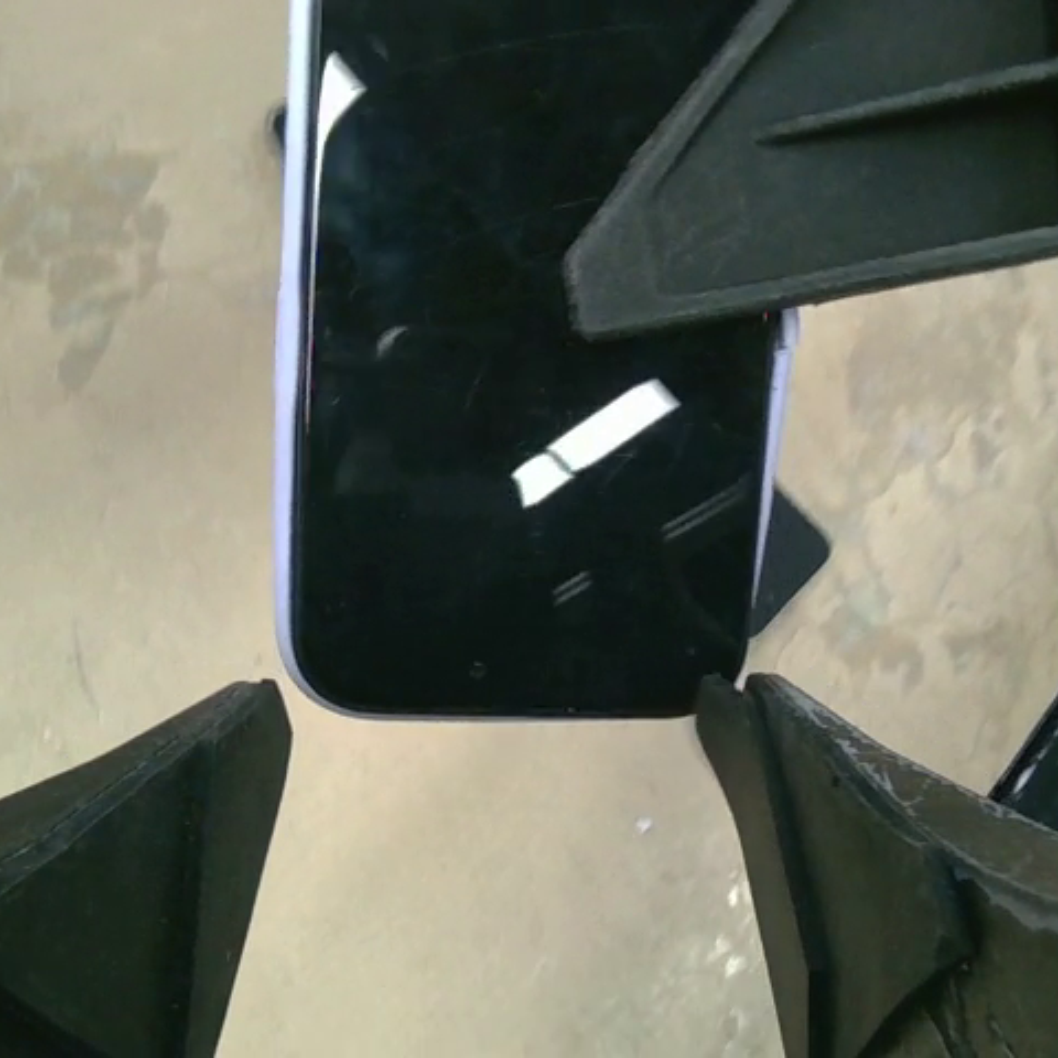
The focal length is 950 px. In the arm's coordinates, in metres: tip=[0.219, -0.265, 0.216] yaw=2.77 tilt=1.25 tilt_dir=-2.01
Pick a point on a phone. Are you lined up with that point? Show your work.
Phone: pixel (521, 494)
Spot straight below the gripper: (509, 698)
Gap right in the picture: about -0.003 m
Gap up in the picture: about 0.026 m
Picture right, in the arm's axes = (cos(yaw), sin(yaw)) = (cos(2.77), sin(2.77)) = (-0.932, 0.363)
Picture up, in the arm's axes = (-sin(yaw), cos(yaw)) = (-0.363, -0.932)
Move = gap right * picture right + gap up * picture up = -0.003 * (-0.932, 0.363) + 0.026 * (-0.363, -0.932) = (-0.007, -0.025) m
New position = tip + move = (0.219, -0.265) + (-0.007, -0.025) = (0.212, -0.290) m
Distance to move = sqrt((-0.007)^2 + (-0.025)^2) = 0.026 m
Lined up (within 0.02 m)? 0.026 >= 0.02, so no
